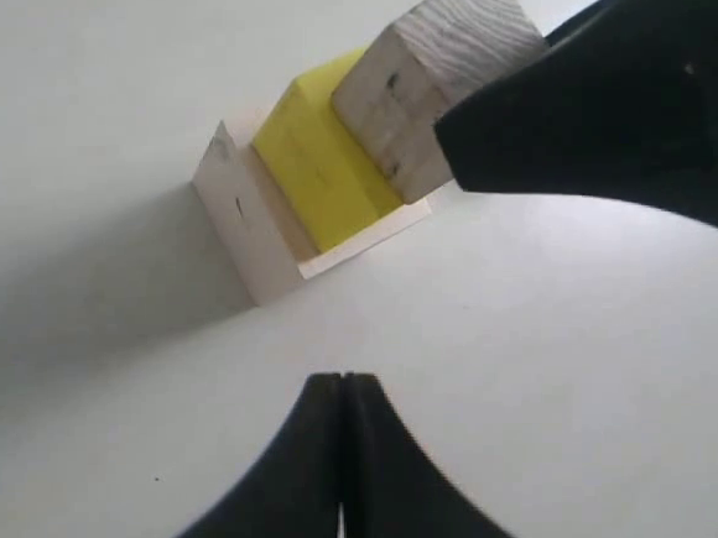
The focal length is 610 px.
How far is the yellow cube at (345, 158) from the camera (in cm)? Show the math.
Physical span ~ 5.8 cm
Edge pixels: (296, 78), (380, 216)
Span in pixels = sqrt((380 - 296)**2 + (216 - 78)**2) = 162 px
Depth = focal length * physical span / span in pixels = 610 * 5.8 / 162 = 21.8 cm
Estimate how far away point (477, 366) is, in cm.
38.3
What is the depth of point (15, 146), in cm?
30.8
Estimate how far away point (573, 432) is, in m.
0.400
